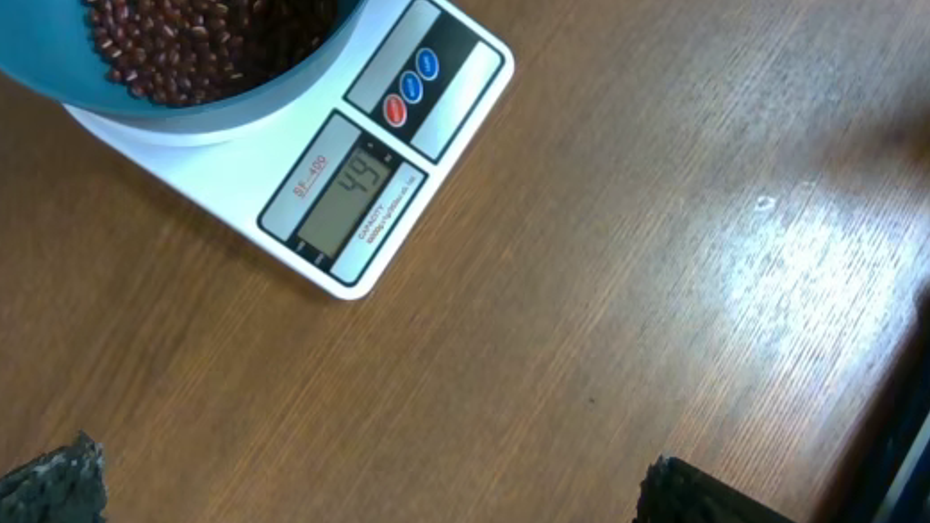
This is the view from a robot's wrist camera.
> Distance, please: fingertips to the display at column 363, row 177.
20.2 cm
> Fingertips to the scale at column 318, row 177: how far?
20.1 cm
